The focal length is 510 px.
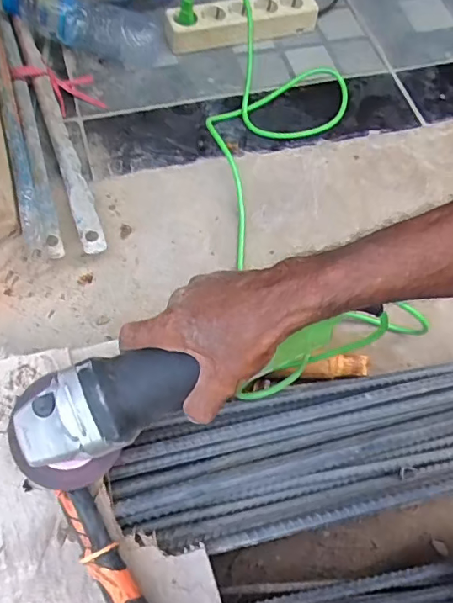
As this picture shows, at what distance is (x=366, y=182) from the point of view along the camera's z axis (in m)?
0.76

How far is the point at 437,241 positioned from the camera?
328 millimetres

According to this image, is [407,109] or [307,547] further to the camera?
[407,109]

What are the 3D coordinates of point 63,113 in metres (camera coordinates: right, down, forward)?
(-0.227, -0.261, 0.714)

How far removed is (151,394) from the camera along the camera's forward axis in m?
0.38

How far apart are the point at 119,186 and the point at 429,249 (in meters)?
0.46

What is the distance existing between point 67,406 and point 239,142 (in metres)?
0.49

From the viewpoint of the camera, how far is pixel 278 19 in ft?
2.67

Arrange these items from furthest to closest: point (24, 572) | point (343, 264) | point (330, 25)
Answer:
point (330, 25) → point (24, 572) → point (343, 264)

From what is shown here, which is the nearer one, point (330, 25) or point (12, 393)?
point (12, 393)

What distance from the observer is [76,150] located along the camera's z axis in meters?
0.68

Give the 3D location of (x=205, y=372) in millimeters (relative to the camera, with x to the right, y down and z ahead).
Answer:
(-16, 51, 369)

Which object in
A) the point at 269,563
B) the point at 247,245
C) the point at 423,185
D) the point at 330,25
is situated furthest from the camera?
the point at 330,25

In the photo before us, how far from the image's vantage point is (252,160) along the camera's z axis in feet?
2.39

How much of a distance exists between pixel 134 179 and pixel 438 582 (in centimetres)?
59.2

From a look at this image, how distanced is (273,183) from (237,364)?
16.87 inches

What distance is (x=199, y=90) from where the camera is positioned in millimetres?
781

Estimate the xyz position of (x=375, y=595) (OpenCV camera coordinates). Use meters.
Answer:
(0.153, 0.303, 0.525)

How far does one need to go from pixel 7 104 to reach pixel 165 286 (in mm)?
315

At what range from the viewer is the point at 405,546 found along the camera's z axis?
1.972 feet

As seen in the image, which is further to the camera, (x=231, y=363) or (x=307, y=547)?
(x=307, y=547)

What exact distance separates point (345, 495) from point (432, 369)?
0.17 m

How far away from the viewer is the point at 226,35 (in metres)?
0.78
